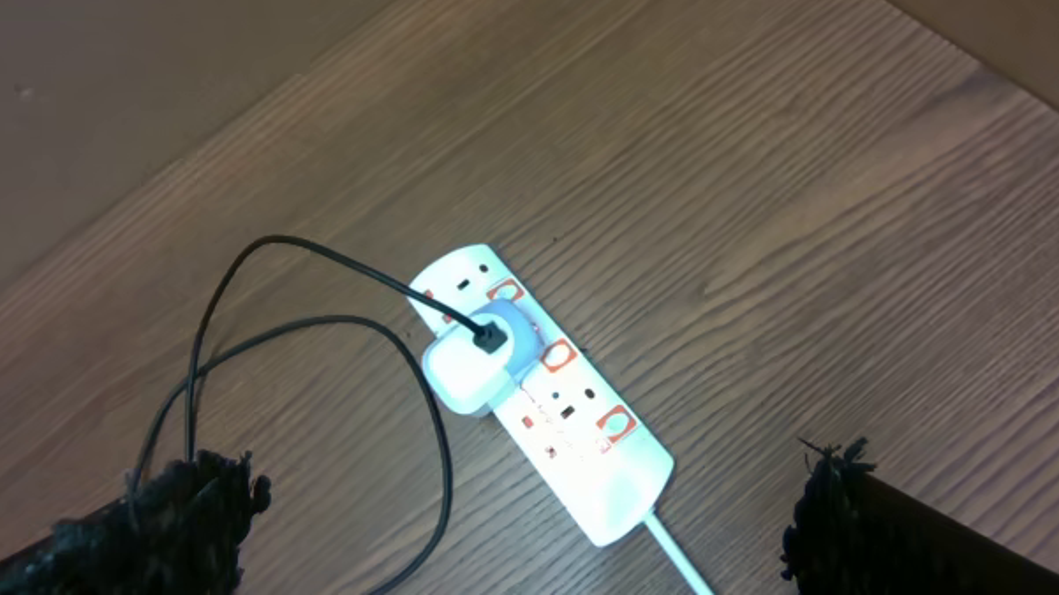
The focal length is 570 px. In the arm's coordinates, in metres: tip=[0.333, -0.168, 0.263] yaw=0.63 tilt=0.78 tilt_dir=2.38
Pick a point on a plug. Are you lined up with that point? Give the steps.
Plug: at (474, 365)
Going straight down, the gripper lands at: (605, 480)
Gap right in the image: about -0.070 m
Gap up in the image: about 0.062 m
Image right, in the arm's axes = (cos(yaw), sin(yaw)) = (cos(0.63), sin(0.63)) = (0.808, 0.589)
Image up, in the arm's axes = (-sin(yaw), cos(yaw)) = (-0.589, 0.808)
Move = gap right * image right + gap up * image up = -0.070 * (0.808, 0.589) + 0.062 * (-0.589, 0.808) = (-0.093, 0.009) m
Goal = tip + move = (0.333, -0.168) + (-0.093, 0.009) = (0.240, -0.159) m
Length of the move = sqrt((-0.093)^2 + 0.009^2) = 0.093 m
Lined up (within 0.02 m)? 0.093 >= 0.02, so no
